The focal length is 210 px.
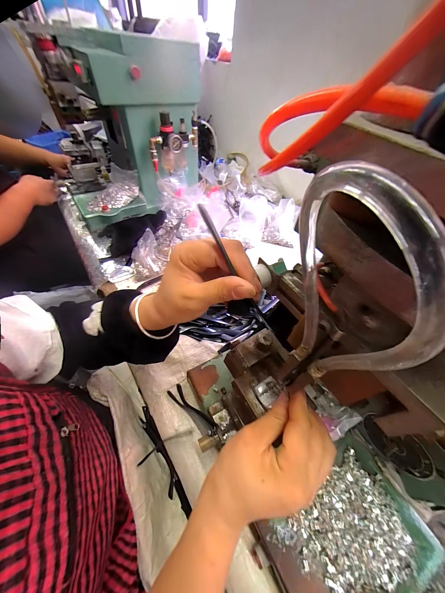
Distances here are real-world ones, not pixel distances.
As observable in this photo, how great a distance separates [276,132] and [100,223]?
2.345ft

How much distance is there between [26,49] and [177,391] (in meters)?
0.93

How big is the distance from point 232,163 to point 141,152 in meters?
0.60

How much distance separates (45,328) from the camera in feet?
0.88

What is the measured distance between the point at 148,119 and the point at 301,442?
2.698ft

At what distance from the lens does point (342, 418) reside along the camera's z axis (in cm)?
32.3

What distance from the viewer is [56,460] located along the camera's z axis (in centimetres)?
21.2

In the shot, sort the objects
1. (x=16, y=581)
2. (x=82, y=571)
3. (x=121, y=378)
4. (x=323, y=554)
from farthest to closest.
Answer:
1. (x=121, y=378)
2. (x=323, y=554)
3. (x=82, y=571)
4. (x=16, y=581)

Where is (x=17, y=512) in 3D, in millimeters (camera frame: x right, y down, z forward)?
(-164, 172, 167)

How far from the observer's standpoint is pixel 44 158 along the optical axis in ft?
2.83

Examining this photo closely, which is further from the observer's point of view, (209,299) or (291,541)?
(291,541)

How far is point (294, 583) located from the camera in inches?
9.54

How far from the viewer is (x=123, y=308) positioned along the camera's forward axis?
25.8 centimetres

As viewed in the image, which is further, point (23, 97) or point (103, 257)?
point (23, 97)

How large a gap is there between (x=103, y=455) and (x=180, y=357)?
198 mm

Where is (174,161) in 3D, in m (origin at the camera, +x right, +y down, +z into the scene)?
(-0.162, -0.455, 0.702)

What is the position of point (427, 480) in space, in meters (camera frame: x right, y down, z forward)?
(0.256, 0.230, 0.260)

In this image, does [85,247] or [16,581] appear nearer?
[16,581]

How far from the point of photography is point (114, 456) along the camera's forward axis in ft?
1.04

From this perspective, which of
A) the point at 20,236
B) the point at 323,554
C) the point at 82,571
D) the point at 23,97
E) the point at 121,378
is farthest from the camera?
the point at 23,97

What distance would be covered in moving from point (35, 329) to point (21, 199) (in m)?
0.71

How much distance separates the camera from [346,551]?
0.856 ft

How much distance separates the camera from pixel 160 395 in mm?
409
